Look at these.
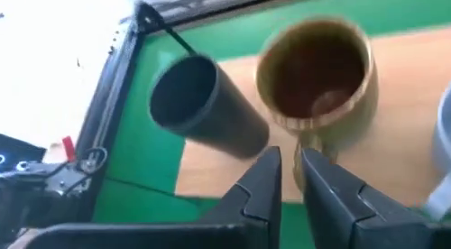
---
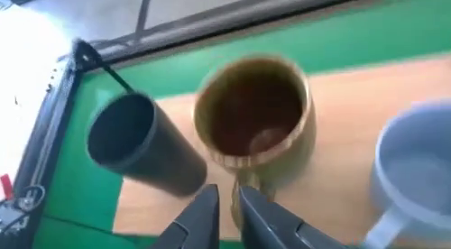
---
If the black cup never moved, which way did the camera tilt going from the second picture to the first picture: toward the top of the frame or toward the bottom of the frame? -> toward the bottom of the frame
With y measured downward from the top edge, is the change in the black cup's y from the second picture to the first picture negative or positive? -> negative
